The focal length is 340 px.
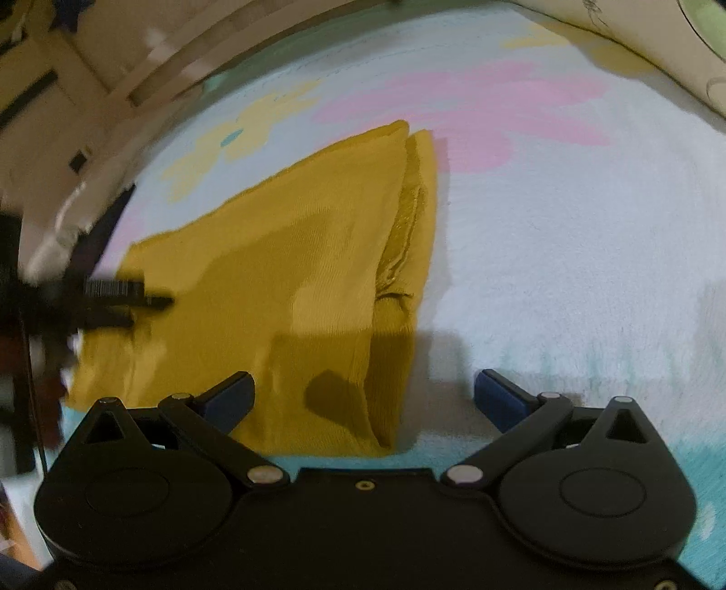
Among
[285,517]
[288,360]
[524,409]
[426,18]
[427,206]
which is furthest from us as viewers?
[426,18]

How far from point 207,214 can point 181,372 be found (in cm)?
17.3

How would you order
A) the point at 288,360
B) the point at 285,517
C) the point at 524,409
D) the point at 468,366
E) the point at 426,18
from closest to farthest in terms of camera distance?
1. the point at 285,517
2. the point at 524,409
3. the point at 468,366
4. the point at 288,360
5. the point at 426,18

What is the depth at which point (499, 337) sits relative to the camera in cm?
14.0

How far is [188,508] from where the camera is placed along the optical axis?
44mm

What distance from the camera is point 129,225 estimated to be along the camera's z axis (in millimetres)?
467

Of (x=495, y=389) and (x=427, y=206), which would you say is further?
(x=427, y=206)

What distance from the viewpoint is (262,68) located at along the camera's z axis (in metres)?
0.645

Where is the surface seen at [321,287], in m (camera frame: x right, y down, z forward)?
(-0.024, -0.007, 0.168)

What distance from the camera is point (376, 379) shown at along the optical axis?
0.474 ft

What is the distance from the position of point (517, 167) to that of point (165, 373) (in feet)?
0.906

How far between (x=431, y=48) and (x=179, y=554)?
1.639ft

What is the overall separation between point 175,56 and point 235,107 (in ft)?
1.903

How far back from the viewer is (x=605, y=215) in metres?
0.146

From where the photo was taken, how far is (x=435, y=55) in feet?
1.098

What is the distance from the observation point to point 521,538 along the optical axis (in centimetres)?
3.9

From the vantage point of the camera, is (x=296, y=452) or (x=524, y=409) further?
(x=296, y=452)

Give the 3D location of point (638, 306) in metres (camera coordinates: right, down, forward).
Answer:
(0.120, 0.003, 0.117)

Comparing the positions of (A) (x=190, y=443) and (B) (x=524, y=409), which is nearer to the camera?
(A) (x=190, y=443)

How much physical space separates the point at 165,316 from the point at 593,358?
29.7 cm

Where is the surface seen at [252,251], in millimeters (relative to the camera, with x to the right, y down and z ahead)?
(-83, -34, 229)

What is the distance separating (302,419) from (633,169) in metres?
0.236

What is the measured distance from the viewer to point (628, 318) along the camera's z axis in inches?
4.62
